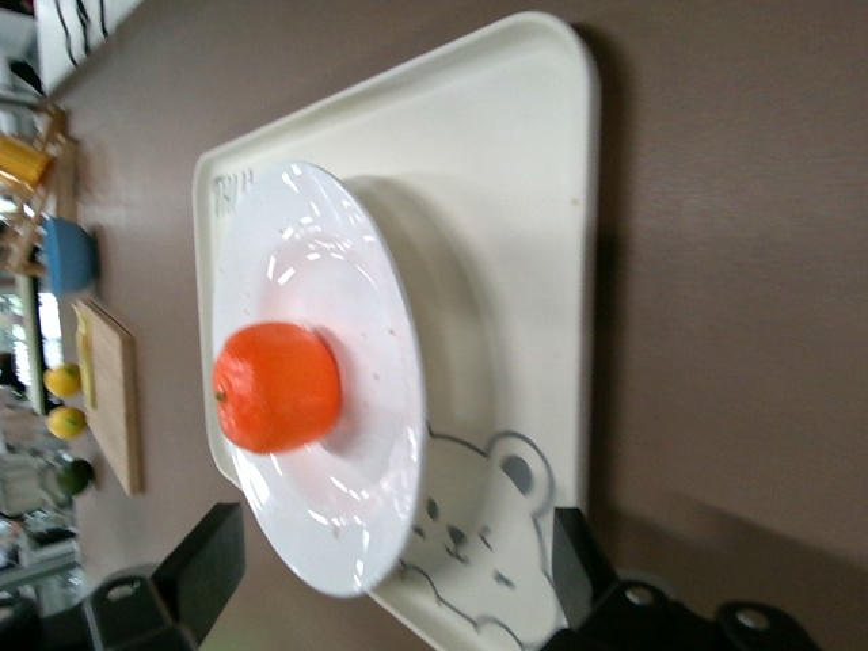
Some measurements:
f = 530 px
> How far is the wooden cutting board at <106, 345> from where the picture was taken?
approximately 78.3 cm
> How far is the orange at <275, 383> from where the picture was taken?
approximately 26.9 cm
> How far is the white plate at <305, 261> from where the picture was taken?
approximately 29.5 cm
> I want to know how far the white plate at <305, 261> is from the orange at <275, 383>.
approximately 7.2 cm
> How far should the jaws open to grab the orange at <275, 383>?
approximately 6.6 cm
